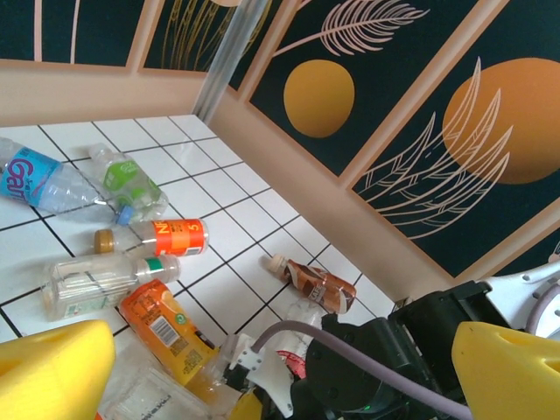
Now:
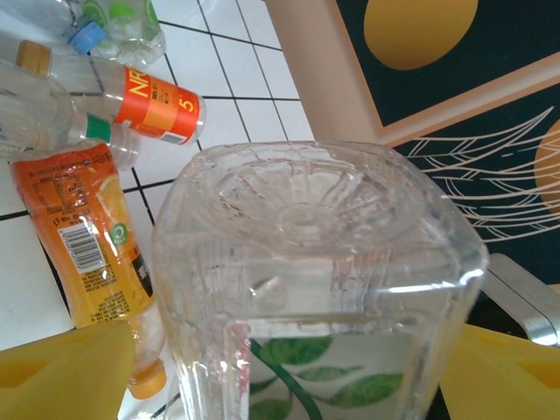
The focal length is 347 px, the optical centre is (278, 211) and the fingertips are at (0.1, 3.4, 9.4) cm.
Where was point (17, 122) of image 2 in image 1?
[111, 280]
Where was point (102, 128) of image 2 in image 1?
[156, 262]
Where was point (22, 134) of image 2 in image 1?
[118, 287]
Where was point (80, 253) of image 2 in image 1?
[164, 334]
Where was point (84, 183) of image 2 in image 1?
[153, 297]
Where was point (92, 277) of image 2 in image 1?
[175, 346]
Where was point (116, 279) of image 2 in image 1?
[188, 343]
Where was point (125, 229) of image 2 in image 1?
[183, 316]
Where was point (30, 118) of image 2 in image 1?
[119, 277]
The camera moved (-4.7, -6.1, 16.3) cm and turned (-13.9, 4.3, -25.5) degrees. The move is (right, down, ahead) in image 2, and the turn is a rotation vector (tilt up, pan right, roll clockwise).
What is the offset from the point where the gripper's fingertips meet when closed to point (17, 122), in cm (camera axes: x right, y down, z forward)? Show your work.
Match in image 1: (111, 280)
Lens distortion: small
With the camera's turn undone = (111, 280) rotated by (13.9, -4.3, 25.5) degrees = (82, 111)
Shift in x = 82 − 17 = 65 px
Pixels from centre = 82 − 278 = -196 px
Depth = (focal length × move right − pixels from centre × move ahead) ÷ shift = (347 × (-4.7) − (-196) × 16.3) ÷ 65 = (-1630.9 − (-3194.8)) ÷ 65 = 1563.9 ÷ 65 = 24.1 cm
Right of the camera ≈ -18.4 cm
Down from the camera ≈ -6.2 cm
From the fingertips = (right, down, depth) − fingertips = (-18.4, -6.2, 24.1) − (0.1, 3.4, 9.4) = (-18.5, -9.6, 14.7) cm
If I closed now, would that point be between the fingertips? no
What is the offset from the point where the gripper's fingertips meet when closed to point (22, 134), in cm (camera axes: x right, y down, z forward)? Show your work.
Match in image 1: (118, 287)
Lens distortion: small
With the camera's turn undone = (118, 287) rotated by (13.9, -4.3, 25.5) degrees = (86, 121)
Shift in x = 86 − 22 = 64 px
Pixels from centre = 86 − 278 = -192 px
Depth = (focal length × move right − pixels from centre × move ahead) ÷ shift = (347 × (-4.7) − (-192) × 16.3) ÷ 64 = (-1630.9 − (-3129.6)) ÷ 64 = 1498.7 ÷ 64 = 23.4 cm
Right of the camera ≈ -17.5 cm
Down from the camera ≈ -5.3 cm
From the fingertips = (right, down, depth) − fingertips = (-17.5, -5.3, 23.4) − (0.1, 3.4, 9.4) = (-17.6, -8.7, 14.0) cm
If I closed now, would that point be between the fingertips? no
